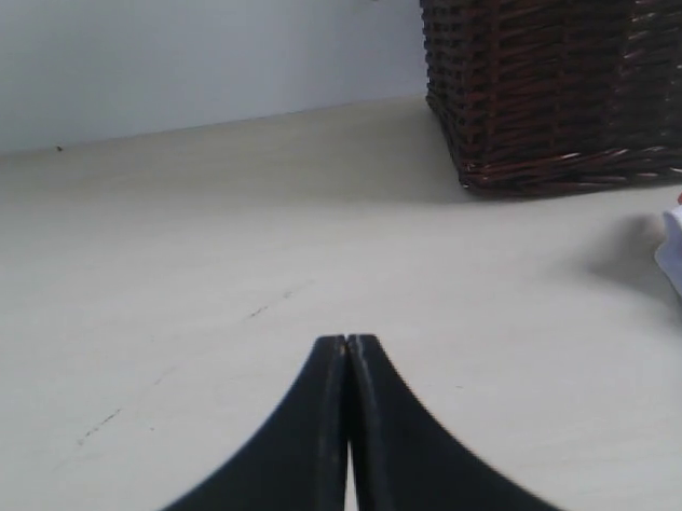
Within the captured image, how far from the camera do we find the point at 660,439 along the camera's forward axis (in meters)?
0.270

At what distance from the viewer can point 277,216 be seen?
465 mm

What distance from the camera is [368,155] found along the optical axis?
1.751 ft

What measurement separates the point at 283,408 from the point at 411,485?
0.028 m

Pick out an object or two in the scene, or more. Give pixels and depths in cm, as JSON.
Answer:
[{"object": "shirt", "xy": [677, 258], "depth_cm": 36.6}]

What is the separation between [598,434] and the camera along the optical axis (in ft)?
0.905

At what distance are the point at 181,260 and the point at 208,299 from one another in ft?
0.192

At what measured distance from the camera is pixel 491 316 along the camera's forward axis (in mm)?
346

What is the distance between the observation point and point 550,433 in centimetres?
27.9

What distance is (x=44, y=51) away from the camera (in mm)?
566

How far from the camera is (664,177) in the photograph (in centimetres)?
43.9

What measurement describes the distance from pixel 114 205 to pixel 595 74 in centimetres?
42.6

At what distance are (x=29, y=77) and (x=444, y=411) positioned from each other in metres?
0.565

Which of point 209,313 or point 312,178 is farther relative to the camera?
point 312,178

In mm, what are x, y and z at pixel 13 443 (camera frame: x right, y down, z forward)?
(-186, 107, 309)

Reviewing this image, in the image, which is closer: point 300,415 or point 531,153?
point 300,415

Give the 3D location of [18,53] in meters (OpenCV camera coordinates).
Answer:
(-0.344, -0.217, 0.564)
